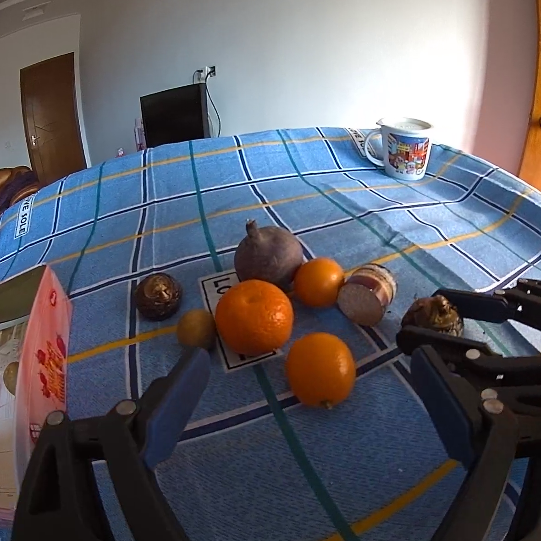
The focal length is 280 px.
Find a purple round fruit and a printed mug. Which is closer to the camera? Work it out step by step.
Purple round fruit: pixel (269, 256), depth ≈ 18.4 cm
Printed mug: pixel (404, 148), depth ≈ 40.1 cm
Compare the depths: 18.4 < 40.1
Closer to the camera: purple round fruit
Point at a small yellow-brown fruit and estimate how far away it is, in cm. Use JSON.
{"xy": [195, 328], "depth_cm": 15.2}
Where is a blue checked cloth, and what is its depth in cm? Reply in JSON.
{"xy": [409, 216], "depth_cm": 31.6}
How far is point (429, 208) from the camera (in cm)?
34.4
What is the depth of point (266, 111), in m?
1.323
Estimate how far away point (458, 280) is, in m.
0.216
